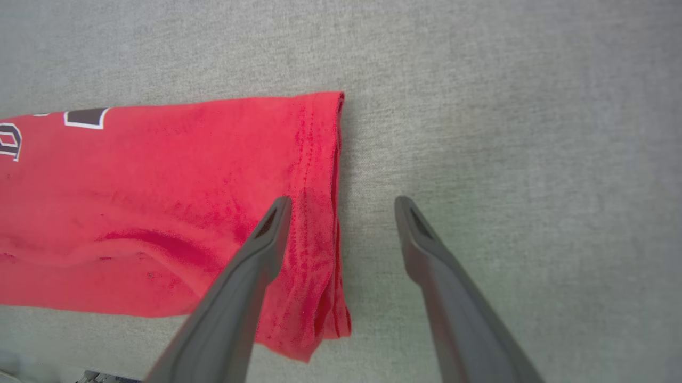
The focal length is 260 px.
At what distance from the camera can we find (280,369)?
14.6cm

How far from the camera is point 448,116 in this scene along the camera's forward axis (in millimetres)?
125

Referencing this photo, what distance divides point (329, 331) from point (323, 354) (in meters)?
0.02

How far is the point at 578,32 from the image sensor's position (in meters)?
0.12

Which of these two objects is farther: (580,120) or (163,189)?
(163,189)

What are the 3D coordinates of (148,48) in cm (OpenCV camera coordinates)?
(-12.2, -8.9, 16.1)

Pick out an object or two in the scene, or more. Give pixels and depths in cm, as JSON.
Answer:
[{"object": "garment", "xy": [160, 202], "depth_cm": 15.0}, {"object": "grey cushion", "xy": [506, 133], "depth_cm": 12.0}]

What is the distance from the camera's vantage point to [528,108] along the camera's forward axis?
119 millimetres

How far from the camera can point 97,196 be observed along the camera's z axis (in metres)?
0.16

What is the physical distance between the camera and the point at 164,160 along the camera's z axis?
0.487ft

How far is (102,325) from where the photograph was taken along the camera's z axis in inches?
7.02

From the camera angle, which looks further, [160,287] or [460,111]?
[160,287]

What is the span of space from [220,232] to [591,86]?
19.7 centimetres

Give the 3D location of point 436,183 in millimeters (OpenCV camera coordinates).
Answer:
(47, -3, 126)

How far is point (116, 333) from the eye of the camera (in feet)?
0.58

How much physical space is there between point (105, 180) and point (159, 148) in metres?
0.05

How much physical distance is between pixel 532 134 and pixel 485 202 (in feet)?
0.12
